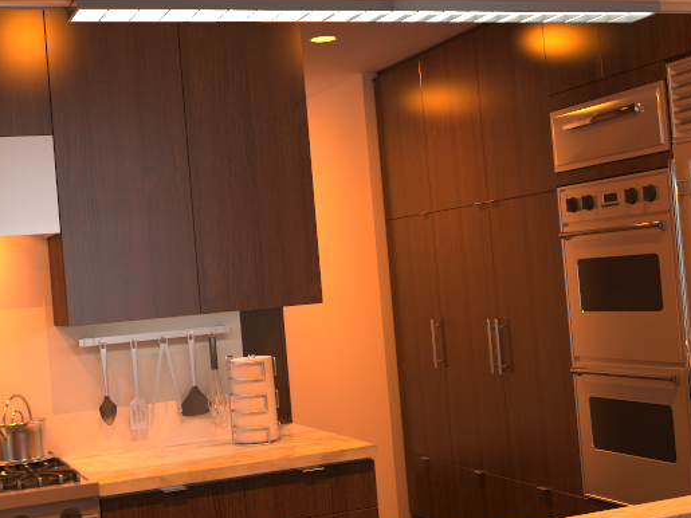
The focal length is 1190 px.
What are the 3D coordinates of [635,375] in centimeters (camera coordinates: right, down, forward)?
(111, 44, 457)

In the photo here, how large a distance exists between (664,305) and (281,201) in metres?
1.48

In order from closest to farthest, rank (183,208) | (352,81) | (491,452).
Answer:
(183,208) < (491,452) < (352,81)

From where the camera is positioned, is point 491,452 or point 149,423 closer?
point 149,423

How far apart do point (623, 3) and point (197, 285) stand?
96.2 inches

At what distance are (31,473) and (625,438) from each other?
2.31 m

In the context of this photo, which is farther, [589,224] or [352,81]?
[352,81]

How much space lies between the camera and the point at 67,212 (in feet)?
12.6

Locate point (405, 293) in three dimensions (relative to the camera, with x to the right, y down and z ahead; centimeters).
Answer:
(33, 19, 652)

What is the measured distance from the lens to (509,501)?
18.5 ft

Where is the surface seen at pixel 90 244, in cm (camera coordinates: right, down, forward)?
(-83, -5, 387)

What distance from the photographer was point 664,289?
14.5 ft

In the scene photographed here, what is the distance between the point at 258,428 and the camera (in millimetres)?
4030

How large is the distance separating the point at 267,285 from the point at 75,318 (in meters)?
0.66

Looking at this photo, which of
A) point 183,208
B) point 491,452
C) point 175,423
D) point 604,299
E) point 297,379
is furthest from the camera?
point 297,379

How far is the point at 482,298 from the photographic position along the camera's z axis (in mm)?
5725

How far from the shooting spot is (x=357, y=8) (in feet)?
5.32

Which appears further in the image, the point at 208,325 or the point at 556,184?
the point at 556,184

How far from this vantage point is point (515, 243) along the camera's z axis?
5398mm

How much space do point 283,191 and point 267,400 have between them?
724mm

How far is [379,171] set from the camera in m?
6.73

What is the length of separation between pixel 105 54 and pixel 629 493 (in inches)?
103

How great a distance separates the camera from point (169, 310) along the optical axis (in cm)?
396
